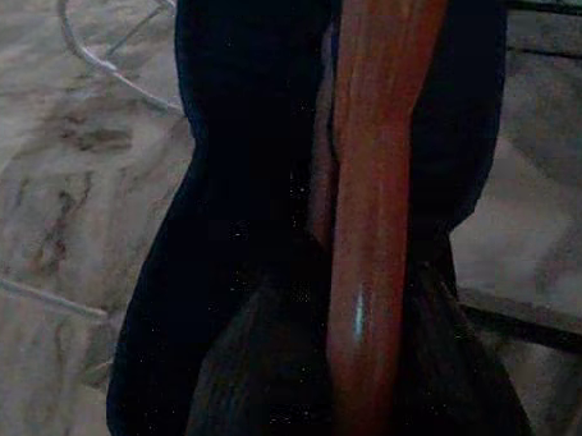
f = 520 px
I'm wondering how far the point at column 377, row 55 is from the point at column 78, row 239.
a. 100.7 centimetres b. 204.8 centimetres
a

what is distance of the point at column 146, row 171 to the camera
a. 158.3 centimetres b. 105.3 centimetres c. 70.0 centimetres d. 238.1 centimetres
b

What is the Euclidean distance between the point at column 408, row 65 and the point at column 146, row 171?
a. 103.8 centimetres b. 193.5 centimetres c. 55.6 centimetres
a

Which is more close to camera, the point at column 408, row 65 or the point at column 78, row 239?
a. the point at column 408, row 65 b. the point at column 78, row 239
a

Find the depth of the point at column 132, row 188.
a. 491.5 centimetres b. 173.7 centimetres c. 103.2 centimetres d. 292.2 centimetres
c

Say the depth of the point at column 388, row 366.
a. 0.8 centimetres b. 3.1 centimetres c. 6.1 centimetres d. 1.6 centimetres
c

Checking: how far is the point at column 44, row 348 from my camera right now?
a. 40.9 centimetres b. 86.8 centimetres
b

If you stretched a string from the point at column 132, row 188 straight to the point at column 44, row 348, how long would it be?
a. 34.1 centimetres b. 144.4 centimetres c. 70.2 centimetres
a

